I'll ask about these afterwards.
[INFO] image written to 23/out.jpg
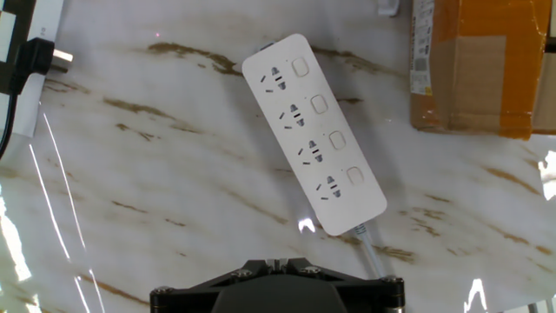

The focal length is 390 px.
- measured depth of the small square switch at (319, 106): 0.40 m
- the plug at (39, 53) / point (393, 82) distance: 0.37 m
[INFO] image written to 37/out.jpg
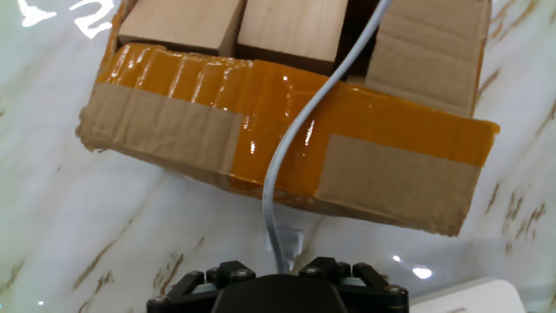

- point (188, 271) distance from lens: 0.32 m
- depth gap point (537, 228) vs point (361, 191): 0.13 m
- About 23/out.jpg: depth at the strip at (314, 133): 0.41 m
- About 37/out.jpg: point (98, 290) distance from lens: 0.32 m
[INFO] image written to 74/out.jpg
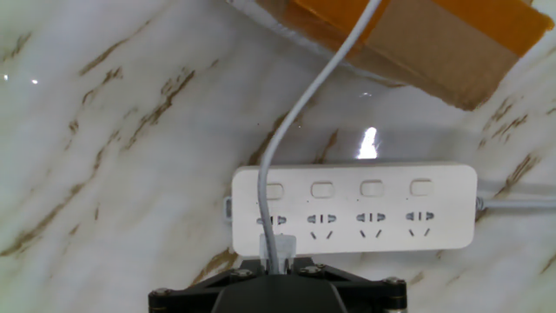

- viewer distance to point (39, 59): 0.33 m
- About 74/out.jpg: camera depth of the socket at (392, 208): 0.34 m
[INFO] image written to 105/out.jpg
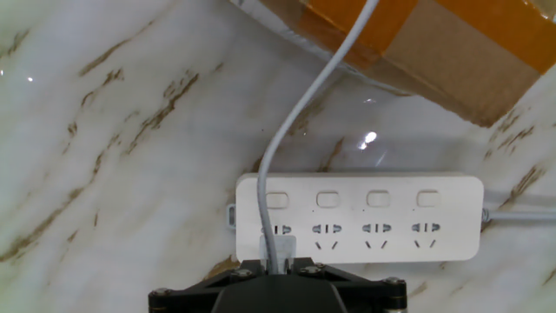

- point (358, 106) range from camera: 0.35 m
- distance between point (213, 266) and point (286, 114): 0.15 m
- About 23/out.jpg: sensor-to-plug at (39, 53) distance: 0.39 m
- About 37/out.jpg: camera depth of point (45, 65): 0.37 m
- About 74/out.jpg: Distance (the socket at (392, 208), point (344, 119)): 0.09 m
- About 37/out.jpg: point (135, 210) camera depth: 0.34 m
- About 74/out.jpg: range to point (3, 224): 0.34 m
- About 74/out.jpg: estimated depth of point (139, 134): 0.34 m
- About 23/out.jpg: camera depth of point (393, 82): 0.43 m
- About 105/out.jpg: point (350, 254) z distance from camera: 0.33 m
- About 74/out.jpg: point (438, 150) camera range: 0.37 m
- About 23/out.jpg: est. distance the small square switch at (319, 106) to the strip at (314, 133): 0.03 m
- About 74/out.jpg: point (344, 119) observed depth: 0.36 m
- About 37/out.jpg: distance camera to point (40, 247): 0.33 m
